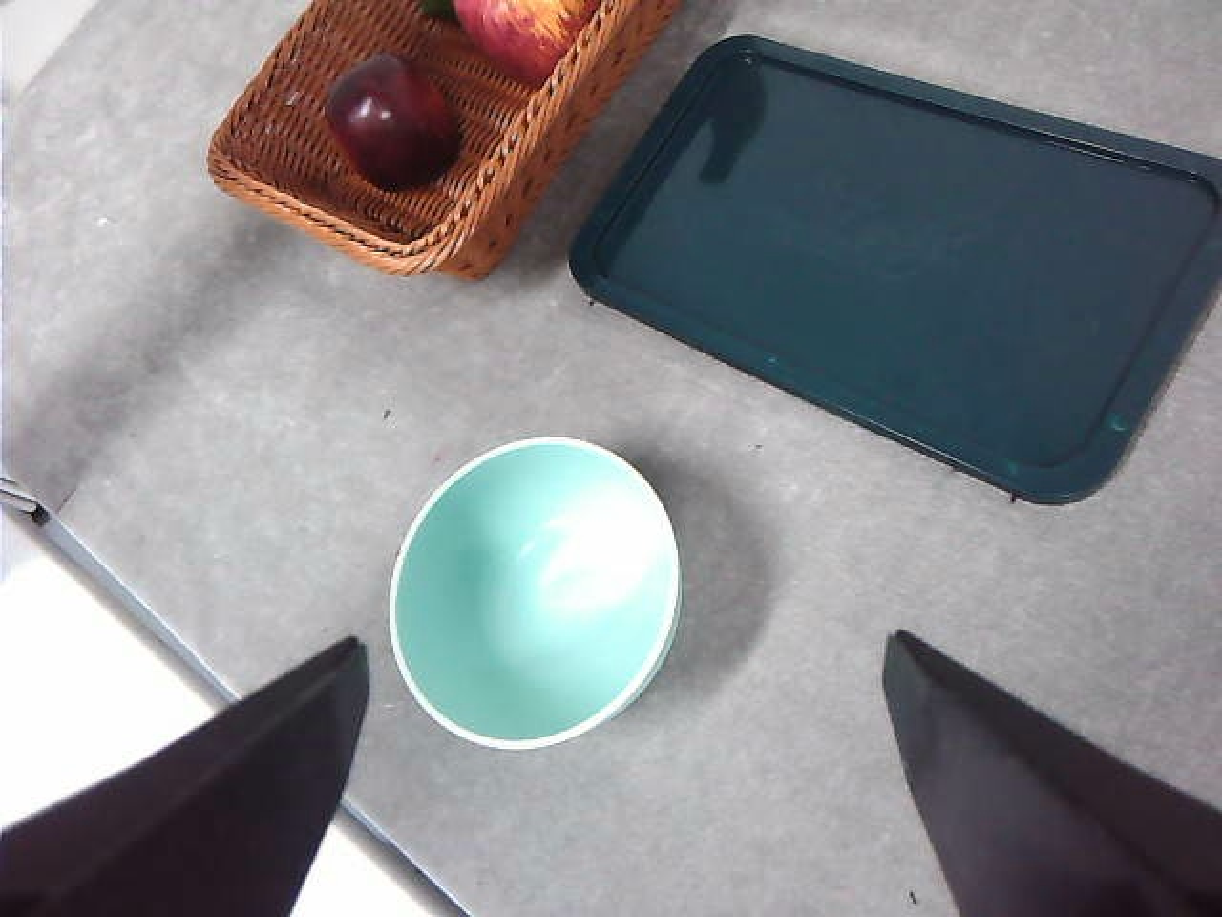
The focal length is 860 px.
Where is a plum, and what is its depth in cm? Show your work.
Position in the image: (392, 115)
Edges: (348, 158), (438, 90)
Span in pixels = √((438 - 348)² + (158 - 90)²) = 113 px
Physical span ≈ 6.0 cm
Distance = focal length × physical span / span in pixels = 860 × 6.0 / 113 = 45.7 cm
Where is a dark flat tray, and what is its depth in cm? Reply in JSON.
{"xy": [898, 258], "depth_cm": 38.6}
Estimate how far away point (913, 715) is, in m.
0.111
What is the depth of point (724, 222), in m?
0.422
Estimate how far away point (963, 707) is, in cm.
9.7
